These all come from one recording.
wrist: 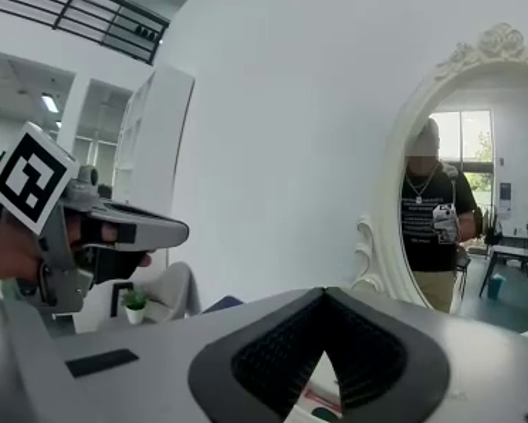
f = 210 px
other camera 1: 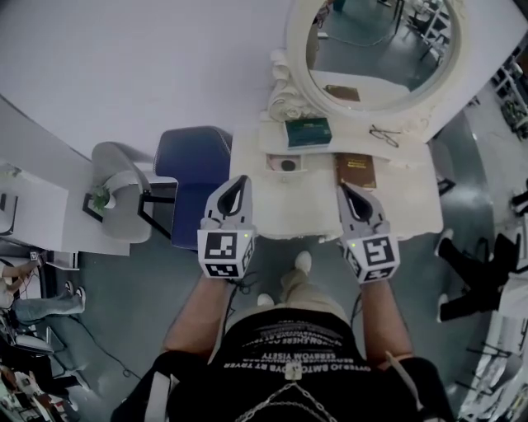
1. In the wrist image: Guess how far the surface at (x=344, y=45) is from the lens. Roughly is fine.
It's about 49 cm away.
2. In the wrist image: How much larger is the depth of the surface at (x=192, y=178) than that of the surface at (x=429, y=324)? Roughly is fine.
The gap is 104 cm.
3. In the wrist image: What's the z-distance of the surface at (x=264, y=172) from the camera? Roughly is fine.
Estimated at 71 cm.
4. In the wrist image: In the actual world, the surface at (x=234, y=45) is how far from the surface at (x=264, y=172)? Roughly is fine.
It comes to 77 cm.
